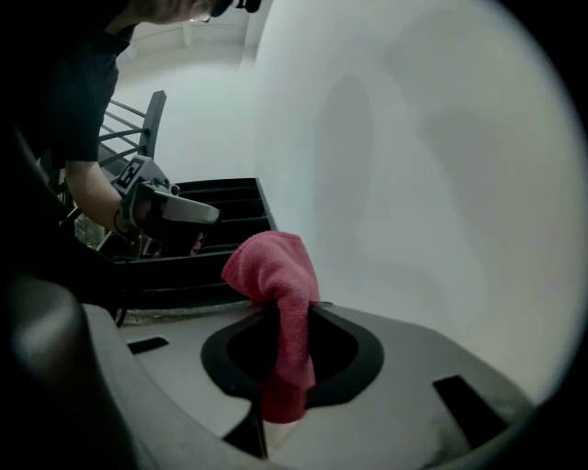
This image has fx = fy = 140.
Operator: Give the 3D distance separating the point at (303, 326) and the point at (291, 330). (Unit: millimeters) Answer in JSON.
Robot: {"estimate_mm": 10}
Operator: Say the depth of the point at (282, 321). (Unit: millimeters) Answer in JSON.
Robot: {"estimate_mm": 93}
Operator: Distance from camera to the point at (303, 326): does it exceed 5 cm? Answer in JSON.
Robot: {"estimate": true}
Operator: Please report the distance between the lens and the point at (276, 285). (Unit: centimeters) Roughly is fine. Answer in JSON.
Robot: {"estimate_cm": 10}
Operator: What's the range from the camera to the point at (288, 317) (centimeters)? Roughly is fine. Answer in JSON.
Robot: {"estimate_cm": 9}
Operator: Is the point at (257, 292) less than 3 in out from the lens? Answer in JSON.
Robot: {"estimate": false}
